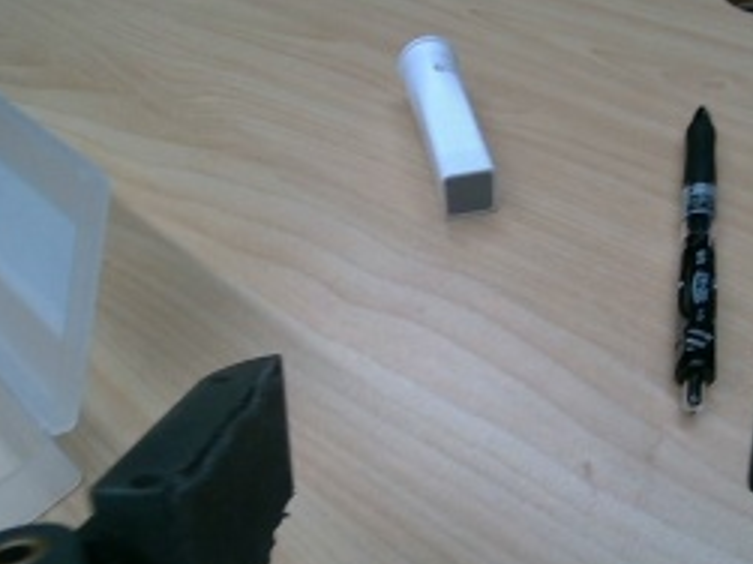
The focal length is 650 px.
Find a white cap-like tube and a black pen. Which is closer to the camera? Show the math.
White cap-like tube: at (427, 61), depth ≈ 26.5 cm
Black pen: at (697, 289), depth ≈ 20.1 cm
Comparison: 20.1 < 26.5
Closer to the camera: black pen
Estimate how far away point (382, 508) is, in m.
0.171
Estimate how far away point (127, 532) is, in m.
0.063
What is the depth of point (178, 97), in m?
0.303
